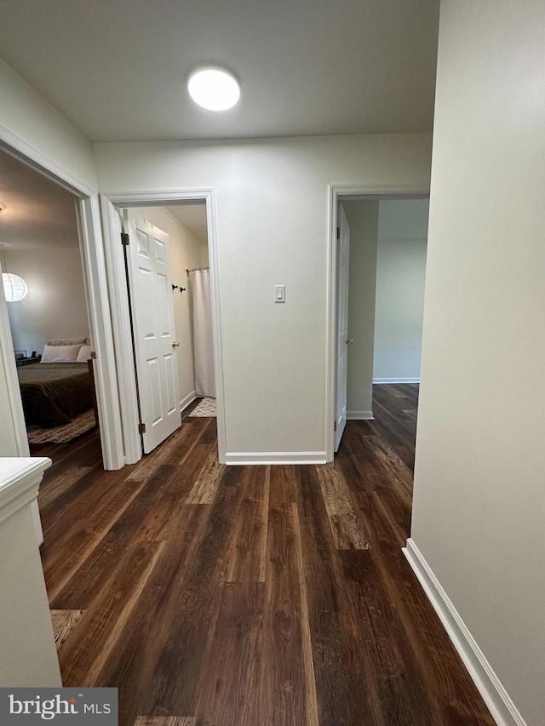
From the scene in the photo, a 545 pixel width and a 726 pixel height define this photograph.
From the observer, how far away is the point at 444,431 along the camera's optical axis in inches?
42.4

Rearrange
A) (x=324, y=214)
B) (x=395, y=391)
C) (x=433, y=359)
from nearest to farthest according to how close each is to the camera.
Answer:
(x=433, y=359)
(x=324, y=214)
(x=395, y=391)

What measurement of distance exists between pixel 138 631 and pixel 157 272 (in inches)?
98.1

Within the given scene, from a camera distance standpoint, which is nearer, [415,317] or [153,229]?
[153,229]

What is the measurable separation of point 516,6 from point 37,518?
2529mm

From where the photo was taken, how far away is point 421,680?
2.94 feet

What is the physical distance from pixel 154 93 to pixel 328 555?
8.49 feet

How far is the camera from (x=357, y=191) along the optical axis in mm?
1981

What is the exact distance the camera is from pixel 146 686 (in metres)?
0.89

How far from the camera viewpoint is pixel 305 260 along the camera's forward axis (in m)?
2.05

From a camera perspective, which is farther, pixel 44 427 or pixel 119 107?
pixel 44 427

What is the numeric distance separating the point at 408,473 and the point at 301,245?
1852mm

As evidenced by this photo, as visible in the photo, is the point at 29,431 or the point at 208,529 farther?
the point at 29,431

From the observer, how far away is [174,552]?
1.40 m

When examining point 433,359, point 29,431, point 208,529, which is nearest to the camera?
point 433,359

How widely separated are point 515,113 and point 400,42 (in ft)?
3.32

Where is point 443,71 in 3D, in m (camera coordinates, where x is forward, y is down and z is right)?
(1.05, -1.08, 0.63)

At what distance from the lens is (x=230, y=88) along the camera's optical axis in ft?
4.87

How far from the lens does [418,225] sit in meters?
4.04

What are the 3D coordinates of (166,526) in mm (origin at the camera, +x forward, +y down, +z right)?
(1593, 920, -597)

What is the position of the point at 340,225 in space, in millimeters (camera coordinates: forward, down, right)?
(2180, -1056, 521)

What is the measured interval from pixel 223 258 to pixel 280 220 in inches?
19.3

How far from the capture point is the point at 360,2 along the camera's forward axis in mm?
1142
